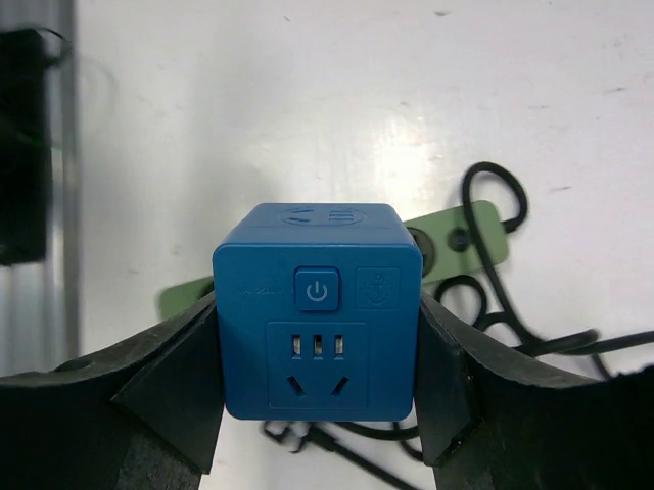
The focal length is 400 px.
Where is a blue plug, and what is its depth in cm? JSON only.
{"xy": [317, 281], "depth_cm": 11.0}
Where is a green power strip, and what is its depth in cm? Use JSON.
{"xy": [439, 232], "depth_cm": 27.4}
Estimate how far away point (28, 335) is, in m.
0.323
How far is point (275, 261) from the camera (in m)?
0.110
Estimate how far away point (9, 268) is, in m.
0.327
